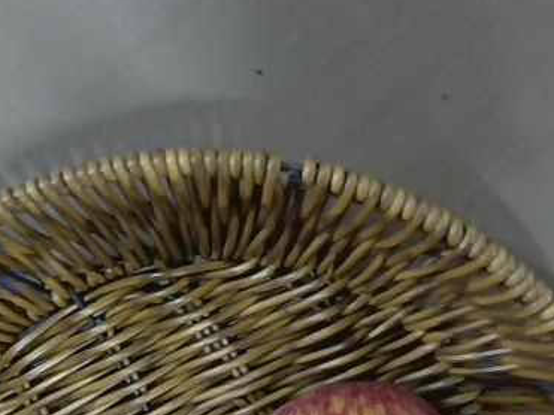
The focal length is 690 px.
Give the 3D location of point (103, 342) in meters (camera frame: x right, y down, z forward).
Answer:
(-0.048, 0.038, 0.192)

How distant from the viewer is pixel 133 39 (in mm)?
181

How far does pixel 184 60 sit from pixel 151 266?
56mm

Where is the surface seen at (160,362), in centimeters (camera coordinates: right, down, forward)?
(-3.3, 4.4, 19.3)

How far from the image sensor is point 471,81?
7.41 inches

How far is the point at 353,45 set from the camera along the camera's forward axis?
18.5 cm

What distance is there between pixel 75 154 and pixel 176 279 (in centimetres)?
4.3

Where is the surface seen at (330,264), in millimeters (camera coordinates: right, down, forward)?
(15, 16, 186)

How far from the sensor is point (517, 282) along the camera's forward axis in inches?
6.90

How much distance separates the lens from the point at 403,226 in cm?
17.6

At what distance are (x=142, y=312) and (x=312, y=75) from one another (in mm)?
80

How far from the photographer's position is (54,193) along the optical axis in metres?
0.173

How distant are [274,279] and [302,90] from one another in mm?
52

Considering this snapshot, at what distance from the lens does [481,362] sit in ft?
0.621

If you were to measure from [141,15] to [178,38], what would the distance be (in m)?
0.011

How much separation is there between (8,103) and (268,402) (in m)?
0.108

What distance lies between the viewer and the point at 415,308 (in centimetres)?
18.9

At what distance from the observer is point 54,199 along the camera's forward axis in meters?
0.174
